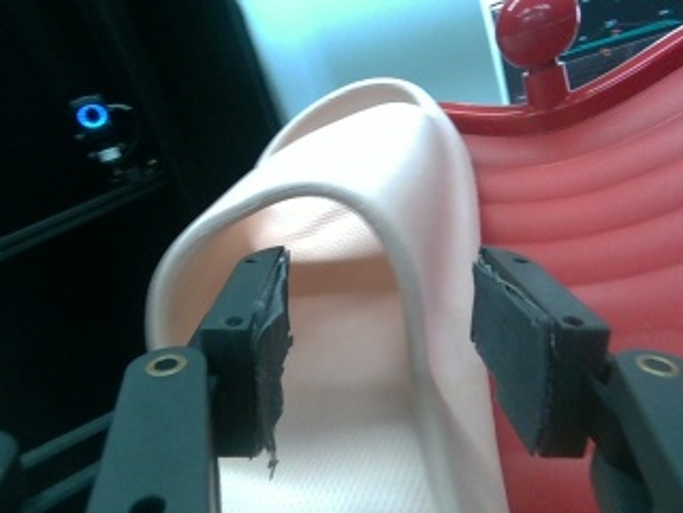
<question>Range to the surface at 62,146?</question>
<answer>I'd say 1002 millimetres.</answer>
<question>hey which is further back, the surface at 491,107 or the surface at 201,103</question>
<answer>That would be the surface at 201,103.</answer>
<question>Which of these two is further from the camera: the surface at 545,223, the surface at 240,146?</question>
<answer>The surface at 240,146, it's more distant.</answer>
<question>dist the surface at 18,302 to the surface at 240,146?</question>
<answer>Somewhere around 598 millimetres.</answer>
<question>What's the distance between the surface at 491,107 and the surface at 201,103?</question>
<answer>Best guess: 1073 millimetres.</answer>
